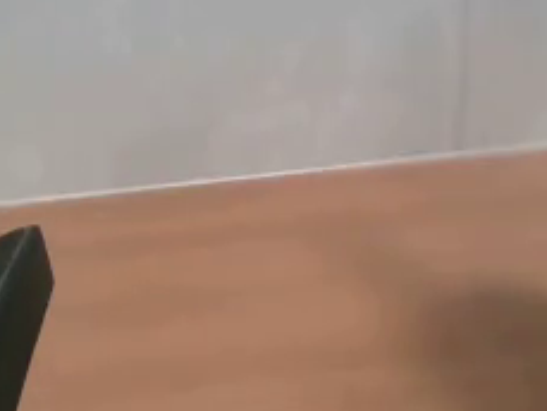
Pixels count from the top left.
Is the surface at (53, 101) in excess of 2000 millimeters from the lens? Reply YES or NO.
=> NO
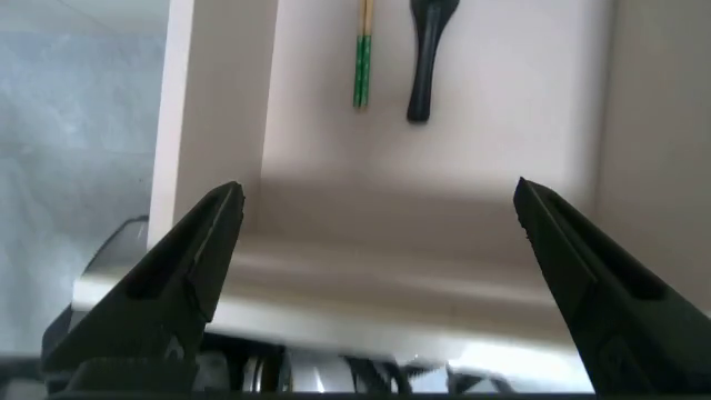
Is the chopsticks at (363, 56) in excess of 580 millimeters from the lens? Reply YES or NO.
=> NO
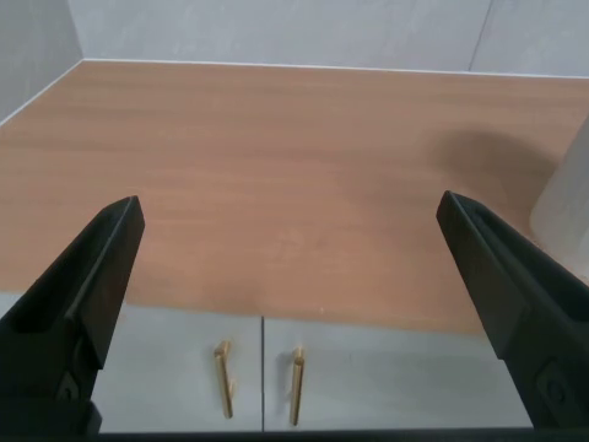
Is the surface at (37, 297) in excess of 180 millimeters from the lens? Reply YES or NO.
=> NO
